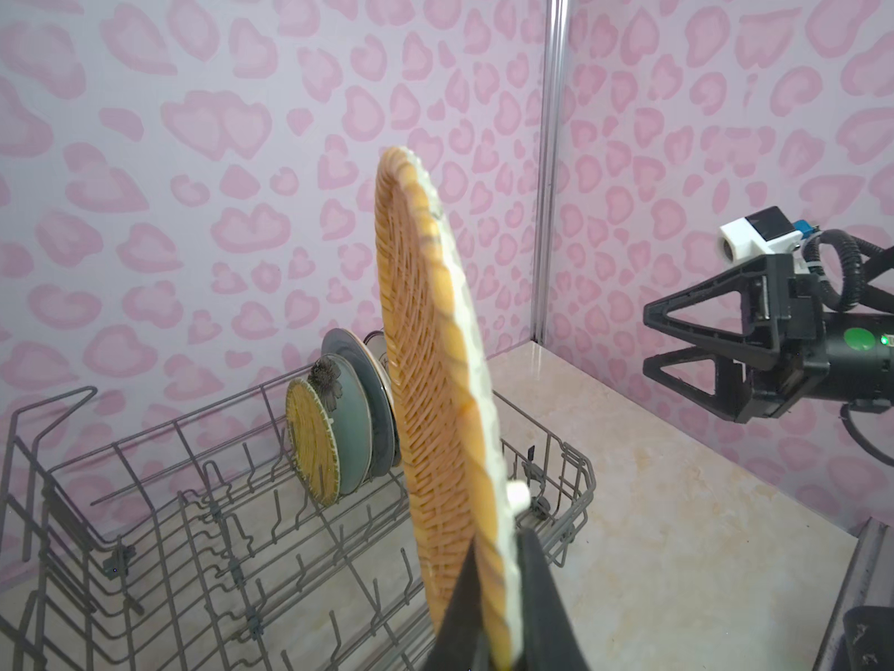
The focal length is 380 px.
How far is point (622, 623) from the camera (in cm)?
46.4
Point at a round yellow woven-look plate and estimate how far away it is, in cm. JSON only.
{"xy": [313, 441], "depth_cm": 54.1}
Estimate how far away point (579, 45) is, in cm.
74.2
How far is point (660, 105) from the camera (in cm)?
66.4
